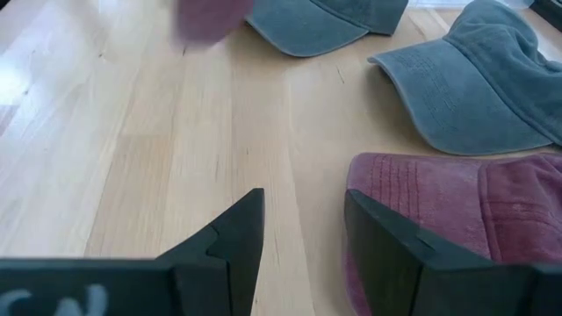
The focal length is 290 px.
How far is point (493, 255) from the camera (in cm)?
14.5
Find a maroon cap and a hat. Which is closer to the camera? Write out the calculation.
Maroon cap: at (486, 202), depth ≈ 16.0 cm
Hat: at (475, 78), depth ≈ 23.7 cm
Depths: 16.0 < 23.7
Closer: maroon cap
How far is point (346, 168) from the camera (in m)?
0.230
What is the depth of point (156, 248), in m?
0.186
